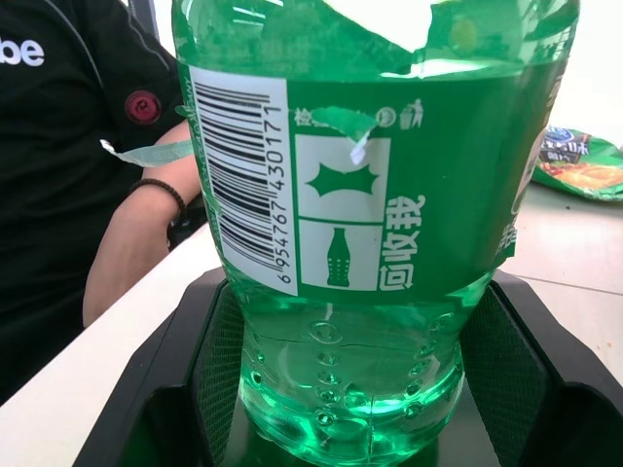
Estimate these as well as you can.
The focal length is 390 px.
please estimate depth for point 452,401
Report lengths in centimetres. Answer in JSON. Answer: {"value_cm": 9.3}
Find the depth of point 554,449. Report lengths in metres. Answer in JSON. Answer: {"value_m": 0.061}
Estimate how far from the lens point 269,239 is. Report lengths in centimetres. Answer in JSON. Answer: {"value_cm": 6.0}
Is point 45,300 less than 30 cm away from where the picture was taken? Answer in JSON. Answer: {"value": false}
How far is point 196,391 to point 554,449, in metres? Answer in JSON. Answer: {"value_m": 0.059}
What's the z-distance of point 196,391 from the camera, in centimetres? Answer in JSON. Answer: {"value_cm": 6.1}
